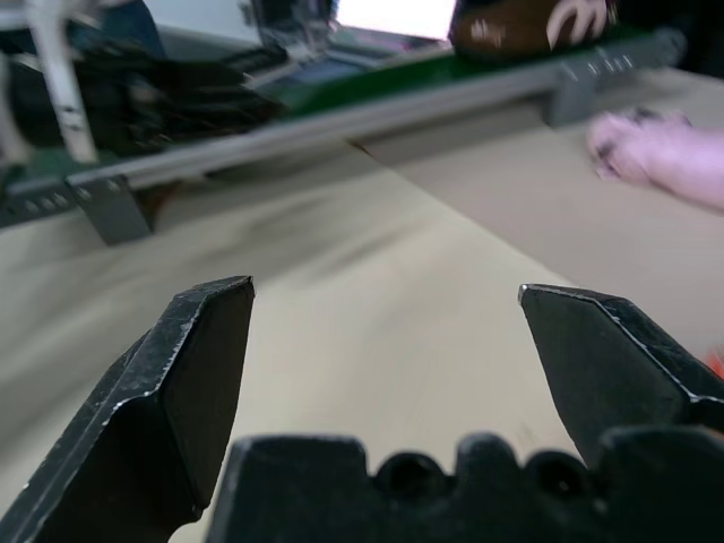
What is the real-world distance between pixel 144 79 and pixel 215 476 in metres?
0.265

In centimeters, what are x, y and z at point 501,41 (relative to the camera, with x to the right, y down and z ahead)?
(13.4, -21.2, 40.8)

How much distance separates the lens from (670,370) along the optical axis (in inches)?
2.46

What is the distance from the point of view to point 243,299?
0.097 metres

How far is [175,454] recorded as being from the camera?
62mm

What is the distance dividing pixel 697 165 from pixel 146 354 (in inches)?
15.56

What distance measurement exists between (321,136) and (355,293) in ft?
0.451

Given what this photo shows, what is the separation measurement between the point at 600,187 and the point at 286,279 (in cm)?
28.2

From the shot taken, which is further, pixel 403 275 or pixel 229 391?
pixel 403 275

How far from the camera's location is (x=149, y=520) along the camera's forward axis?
0.203 ft

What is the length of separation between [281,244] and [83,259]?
182mm

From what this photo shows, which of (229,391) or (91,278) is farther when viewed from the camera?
(91,278)

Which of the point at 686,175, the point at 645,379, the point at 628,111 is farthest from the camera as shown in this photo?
the point at 628,111

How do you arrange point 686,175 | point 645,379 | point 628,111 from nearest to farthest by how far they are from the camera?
point 645,379
point 686,175
point 628,111

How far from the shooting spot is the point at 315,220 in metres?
0.401

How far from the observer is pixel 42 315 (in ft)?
1.138

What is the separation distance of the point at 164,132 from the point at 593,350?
0.961ft

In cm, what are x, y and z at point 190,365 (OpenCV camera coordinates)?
(-2.5, 1.4, 6.6)

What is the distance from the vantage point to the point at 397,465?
0.053m

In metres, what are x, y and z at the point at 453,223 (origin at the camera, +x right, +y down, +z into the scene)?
(0.081, -0.040, 0.375)

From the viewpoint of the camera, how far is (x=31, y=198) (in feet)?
1.099

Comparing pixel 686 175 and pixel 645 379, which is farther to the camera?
pixel 686 175

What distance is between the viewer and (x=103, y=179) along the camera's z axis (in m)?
0.342
